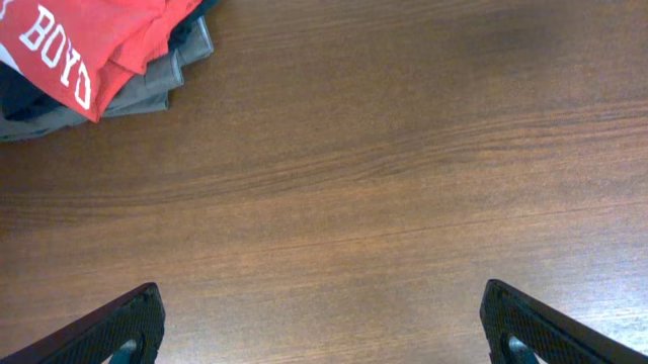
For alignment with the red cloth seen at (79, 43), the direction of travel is left.
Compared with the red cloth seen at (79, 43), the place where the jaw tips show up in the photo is lower.
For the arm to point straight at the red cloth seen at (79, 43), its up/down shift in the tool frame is 0.054 m up.
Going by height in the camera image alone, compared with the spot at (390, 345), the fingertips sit higher.
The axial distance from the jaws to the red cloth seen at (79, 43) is 0.274 m.
